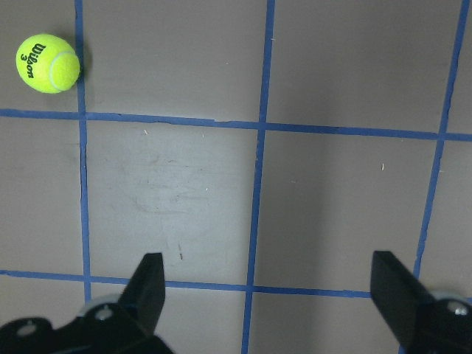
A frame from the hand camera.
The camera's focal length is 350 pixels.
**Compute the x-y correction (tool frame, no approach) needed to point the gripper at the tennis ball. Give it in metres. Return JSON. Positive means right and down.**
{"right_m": -0.233, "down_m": -0.114}

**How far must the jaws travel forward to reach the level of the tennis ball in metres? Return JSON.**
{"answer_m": 0.247}

